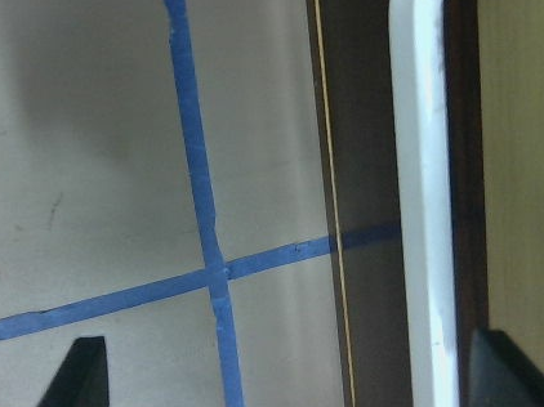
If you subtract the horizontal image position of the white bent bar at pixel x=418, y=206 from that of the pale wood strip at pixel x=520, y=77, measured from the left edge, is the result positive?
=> Yes.
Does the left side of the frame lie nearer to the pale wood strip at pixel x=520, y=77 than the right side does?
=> No.
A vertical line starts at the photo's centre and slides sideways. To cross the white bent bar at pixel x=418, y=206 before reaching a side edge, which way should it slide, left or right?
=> Right.
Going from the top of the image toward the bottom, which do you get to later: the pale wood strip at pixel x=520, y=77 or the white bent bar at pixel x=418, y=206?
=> The white bent bar.
